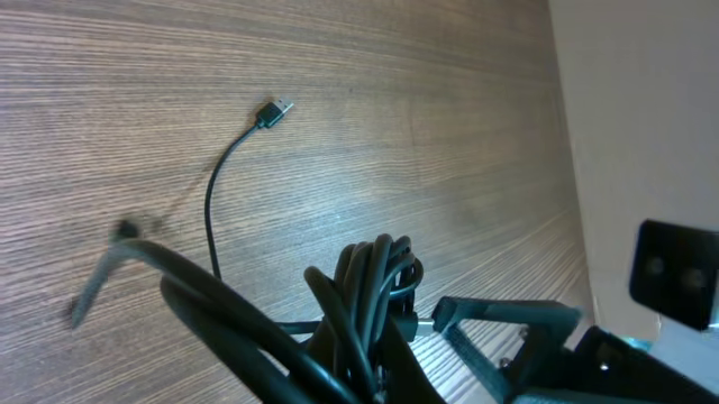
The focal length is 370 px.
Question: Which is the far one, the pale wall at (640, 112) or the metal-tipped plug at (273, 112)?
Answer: The pale wall, by depth.

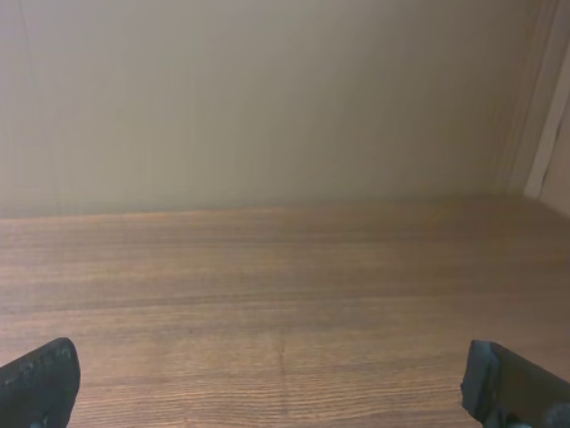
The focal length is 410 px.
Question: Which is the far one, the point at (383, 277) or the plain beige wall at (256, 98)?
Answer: The plain beige wall at (256, 98), by depth.

